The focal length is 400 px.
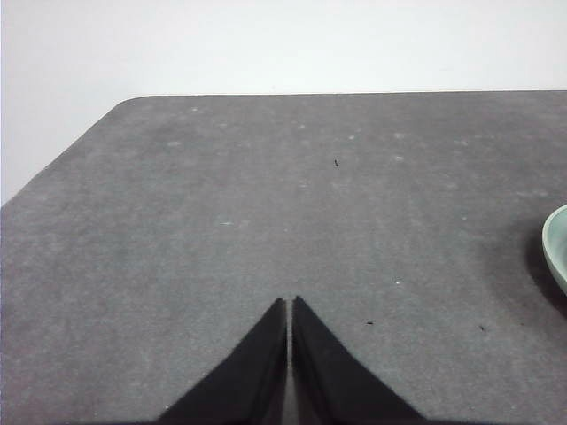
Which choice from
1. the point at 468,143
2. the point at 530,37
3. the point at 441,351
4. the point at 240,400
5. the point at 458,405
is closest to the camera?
the point at 240,400

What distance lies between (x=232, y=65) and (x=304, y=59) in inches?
4.75

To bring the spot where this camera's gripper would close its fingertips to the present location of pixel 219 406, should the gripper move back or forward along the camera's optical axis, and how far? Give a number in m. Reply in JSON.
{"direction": "back", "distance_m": 0.053}

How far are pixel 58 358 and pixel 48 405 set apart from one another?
0.033m

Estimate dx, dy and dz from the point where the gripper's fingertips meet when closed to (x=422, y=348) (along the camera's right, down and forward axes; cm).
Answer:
(8.2, 5.5, 13.0)

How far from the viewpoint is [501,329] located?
0.870 feet

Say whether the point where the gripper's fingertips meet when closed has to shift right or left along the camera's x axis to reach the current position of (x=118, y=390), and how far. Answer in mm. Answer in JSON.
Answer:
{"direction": "left", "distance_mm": 99}

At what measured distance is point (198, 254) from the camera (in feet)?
1.093

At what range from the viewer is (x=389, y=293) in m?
0.293

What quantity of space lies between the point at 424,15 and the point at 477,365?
0.574 meters

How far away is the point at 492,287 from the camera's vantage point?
29.8 cm

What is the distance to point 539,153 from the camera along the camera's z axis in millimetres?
488

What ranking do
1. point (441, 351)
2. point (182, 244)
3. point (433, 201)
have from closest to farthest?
point (441, 351)
point (182, 244)
point (433, 201)

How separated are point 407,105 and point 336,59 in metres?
0.141

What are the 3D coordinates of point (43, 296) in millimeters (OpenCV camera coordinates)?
(-179, 61, 295)

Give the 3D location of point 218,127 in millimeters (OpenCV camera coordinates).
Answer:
(-103, -123, 579)

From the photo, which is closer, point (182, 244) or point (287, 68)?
point (182, 244)

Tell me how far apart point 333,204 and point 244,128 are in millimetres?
235

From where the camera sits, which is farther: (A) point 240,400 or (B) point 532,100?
(B) point 532,100

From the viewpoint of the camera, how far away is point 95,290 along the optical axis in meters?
0.299

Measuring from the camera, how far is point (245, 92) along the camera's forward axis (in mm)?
700

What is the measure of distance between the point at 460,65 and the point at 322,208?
1.484ft

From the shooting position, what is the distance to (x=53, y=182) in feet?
1.447

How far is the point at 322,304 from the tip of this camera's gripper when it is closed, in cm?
16.7

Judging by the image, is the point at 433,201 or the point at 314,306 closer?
the point at 314,306

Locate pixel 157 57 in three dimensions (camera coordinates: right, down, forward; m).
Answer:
(-0.220, -0.258, 0.671)

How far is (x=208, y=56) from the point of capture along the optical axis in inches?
26.38
